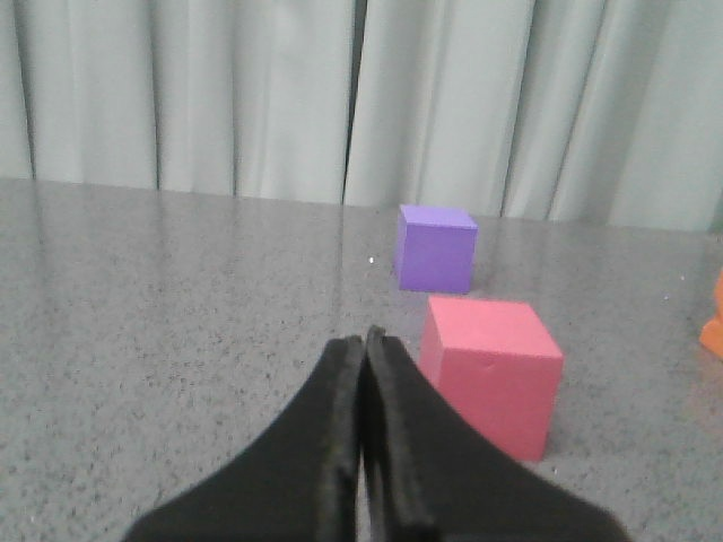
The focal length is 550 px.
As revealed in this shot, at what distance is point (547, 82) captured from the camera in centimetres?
68.4

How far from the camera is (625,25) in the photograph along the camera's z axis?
0.661 meters

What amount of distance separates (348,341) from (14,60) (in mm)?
728

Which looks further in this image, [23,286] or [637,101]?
[637,101]

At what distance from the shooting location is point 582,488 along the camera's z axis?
26.9 centimetres

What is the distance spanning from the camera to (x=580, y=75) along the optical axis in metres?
0.681

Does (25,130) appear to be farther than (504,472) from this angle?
Yes

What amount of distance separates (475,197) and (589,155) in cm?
15.3

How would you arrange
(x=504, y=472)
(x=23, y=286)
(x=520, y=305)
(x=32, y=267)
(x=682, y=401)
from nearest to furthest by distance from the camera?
(x=504, y=472) < (x=520, y=305) < (x=682, y=401) < (x=23, y=286) < (x=32, y=267)

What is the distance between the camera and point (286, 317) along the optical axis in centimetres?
41.2

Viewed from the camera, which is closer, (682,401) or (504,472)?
(504,472)

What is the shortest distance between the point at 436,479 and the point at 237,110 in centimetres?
68.9

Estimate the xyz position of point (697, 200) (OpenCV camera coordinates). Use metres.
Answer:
(0.453, -0.062, 0.756)

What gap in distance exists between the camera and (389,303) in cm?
45.3

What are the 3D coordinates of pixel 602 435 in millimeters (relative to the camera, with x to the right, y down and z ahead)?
(133, 105, 309)

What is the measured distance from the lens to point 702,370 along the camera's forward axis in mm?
388

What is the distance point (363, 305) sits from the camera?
1.459 feet

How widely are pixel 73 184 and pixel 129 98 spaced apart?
0.454 ft

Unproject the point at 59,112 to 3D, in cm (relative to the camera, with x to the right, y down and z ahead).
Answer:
(-37.7, -16.6, 69.4)

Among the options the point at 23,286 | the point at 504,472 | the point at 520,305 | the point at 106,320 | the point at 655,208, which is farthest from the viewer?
the point at 655,208

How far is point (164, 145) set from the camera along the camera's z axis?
0.715m

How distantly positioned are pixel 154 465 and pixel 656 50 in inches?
28.43

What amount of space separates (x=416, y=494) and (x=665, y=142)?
30.93 inches
